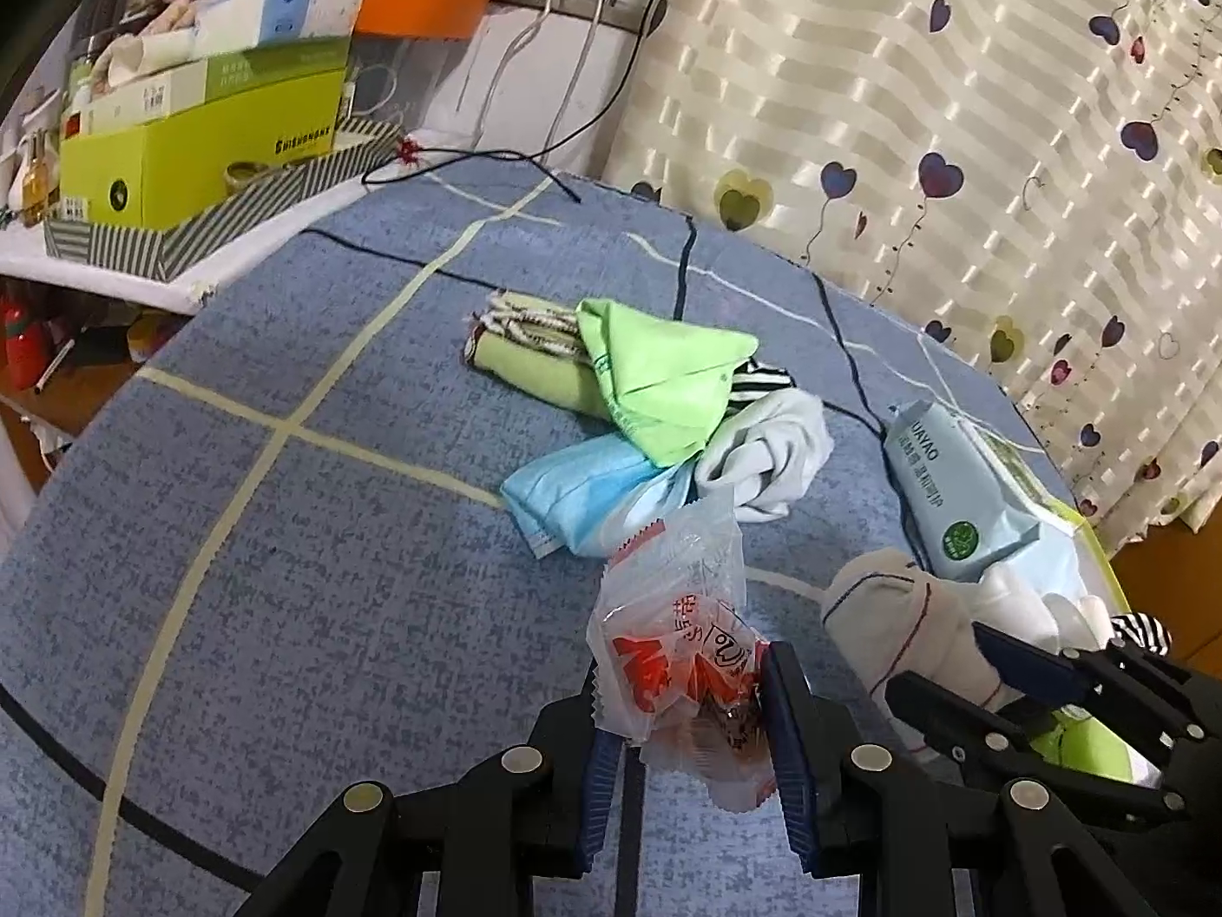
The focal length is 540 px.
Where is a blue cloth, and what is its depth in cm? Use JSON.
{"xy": [584, 498], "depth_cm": 18.2}
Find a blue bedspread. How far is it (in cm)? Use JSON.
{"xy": [270, 591], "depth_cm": 13.6}
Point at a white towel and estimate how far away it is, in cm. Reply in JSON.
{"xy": [767, 454], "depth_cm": 22.4}
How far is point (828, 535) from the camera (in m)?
0.27
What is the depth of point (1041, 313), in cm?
64.4
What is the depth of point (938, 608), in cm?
18.1
